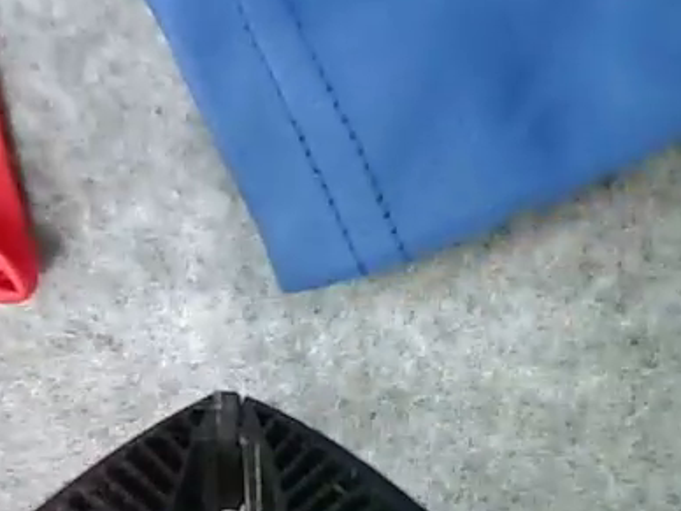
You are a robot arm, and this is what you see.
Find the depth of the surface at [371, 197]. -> Roughly 12.9 cm.
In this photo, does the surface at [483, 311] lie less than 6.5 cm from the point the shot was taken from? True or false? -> false
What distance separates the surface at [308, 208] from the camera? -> Approximately 13.1 cm.
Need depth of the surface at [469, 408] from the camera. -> 15.4 cm, roughly.
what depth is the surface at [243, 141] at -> The depth is 12.7 cm.
